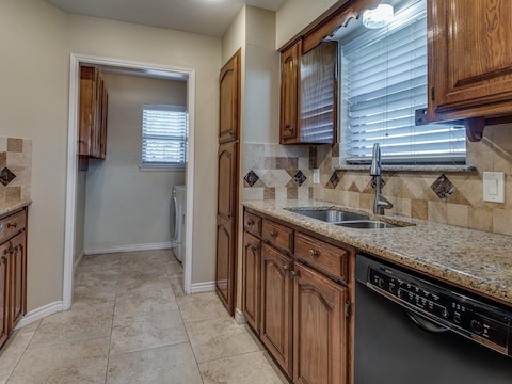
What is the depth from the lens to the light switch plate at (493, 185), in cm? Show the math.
Opposite edges: (493, 171), (493, 202)
True span across the view ≈ 12.7 cm
Span in pixels = 202 − 171 = 31 px
Focal length ≈ 310 px
Depth = focal length × true span ÷ span in pixels = 310 × 12.7 ÷ 31 = 127.0 cm
